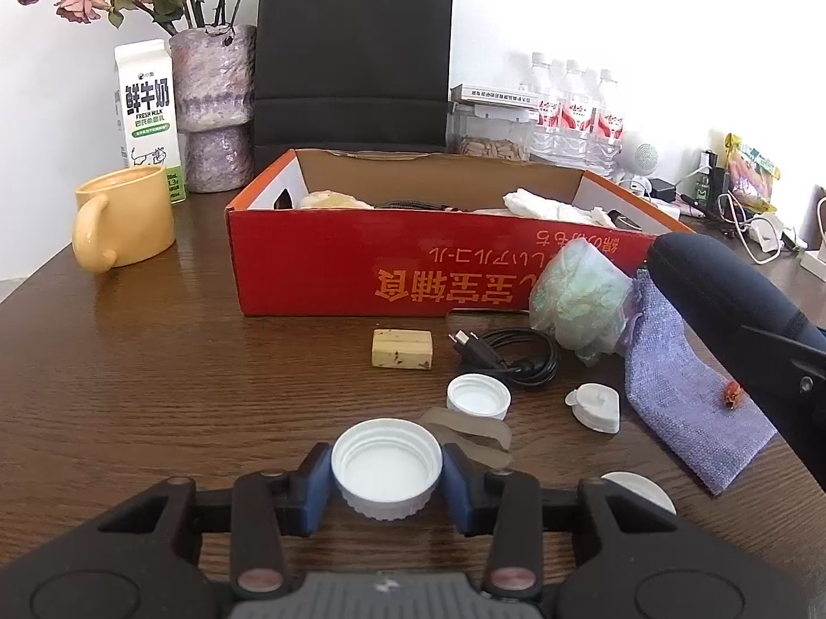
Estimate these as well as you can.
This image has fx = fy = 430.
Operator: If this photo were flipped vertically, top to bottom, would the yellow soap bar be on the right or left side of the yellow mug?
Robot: Right.
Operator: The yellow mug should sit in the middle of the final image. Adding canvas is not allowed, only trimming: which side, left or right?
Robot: Right.
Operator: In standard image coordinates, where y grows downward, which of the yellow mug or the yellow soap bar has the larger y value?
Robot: The yellow soap bar.
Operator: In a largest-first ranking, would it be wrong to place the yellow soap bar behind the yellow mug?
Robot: No.
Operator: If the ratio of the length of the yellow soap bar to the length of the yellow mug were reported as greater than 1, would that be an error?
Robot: Yes.
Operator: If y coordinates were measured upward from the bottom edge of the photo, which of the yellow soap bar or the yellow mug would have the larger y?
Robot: The yellow mug.
